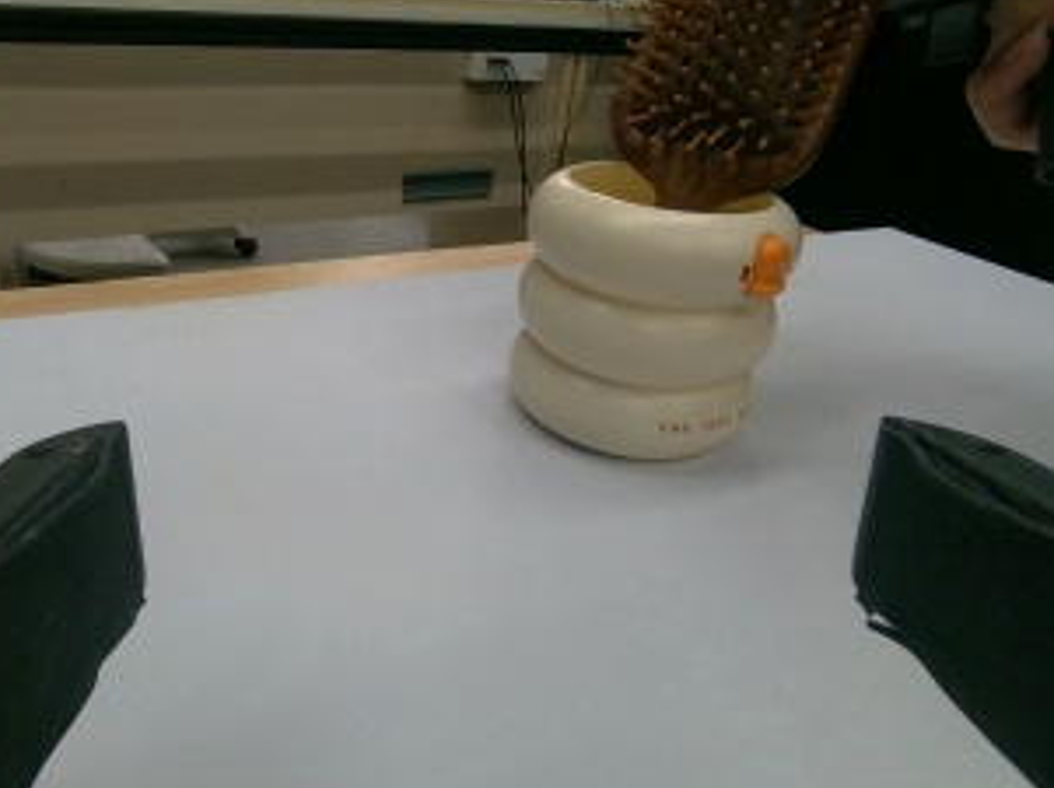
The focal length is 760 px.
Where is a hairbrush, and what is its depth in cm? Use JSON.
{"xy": [740, 68], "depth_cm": 28.1}
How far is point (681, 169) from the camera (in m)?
0.29
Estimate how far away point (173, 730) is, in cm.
18.6
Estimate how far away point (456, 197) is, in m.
1.63
